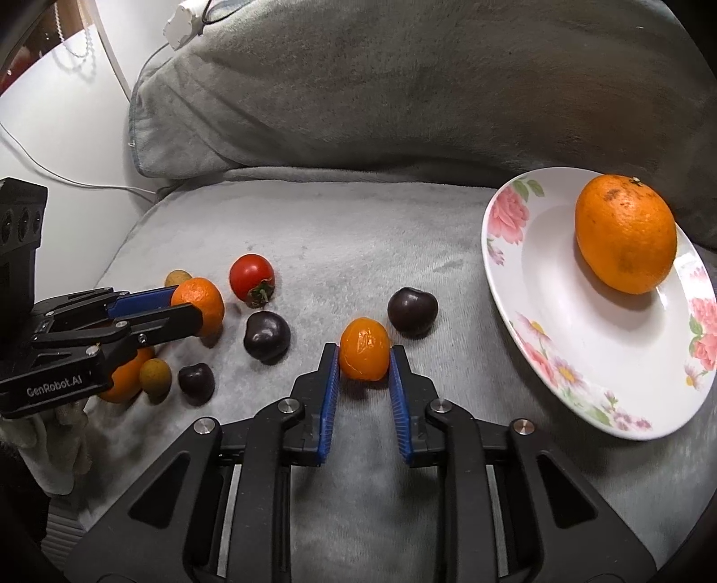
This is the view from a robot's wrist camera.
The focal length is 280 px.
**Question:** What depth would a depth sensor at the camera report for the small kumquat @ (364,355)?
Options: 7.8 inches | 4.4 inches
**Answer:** 4.4 inches

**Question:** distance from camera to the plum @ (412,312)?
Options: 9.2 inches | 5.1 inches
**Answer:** 5.1 inches

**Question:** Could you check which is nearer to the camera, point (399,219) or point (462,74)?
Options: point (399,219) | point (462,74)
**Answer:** point (462,74)

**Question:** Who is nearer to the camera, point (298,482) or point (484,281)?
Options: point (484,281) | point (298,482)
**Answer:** point (298,482)

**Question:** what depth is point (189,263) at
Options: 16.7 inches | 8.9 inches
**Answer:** 8.9 inches

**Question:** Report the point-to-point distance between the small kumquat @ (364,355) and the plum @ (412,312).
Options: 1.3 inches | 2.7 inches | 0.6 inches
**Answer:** 1.3 inches

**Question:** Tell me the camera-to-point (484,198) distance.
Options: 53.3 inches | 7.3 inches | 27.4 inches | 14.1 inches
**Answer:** 7.3 inches

